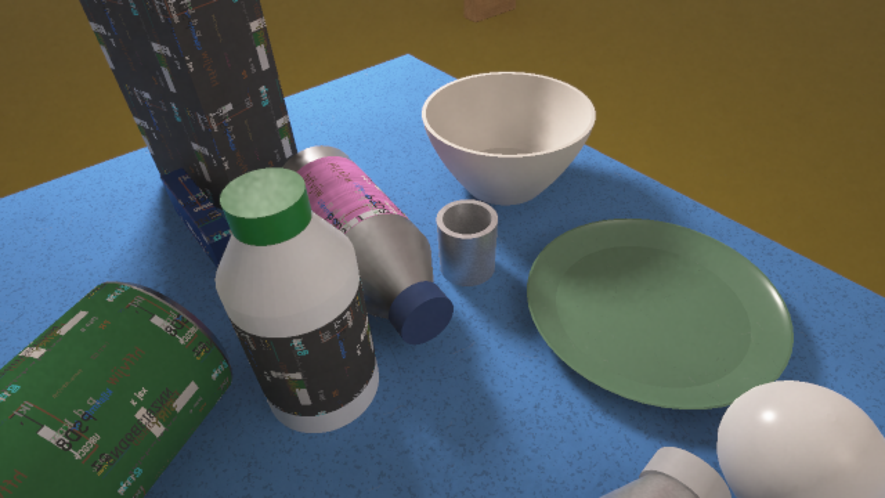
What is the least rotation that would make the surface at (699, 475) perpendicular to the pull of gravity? About 7 deg
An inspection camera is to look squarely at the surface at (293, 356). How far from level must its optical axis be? About 0 deg
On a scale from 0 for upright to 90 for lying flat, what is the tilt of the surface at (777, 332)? About 61 deg
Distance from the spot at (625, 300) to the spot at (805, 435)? About 12.4 cm
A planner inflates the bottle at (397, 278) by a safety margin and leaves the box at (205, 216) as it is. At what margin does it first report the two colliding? About 3.1 cm
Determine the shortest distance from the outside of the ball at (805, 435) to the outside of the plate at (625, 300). About 1.0 cm
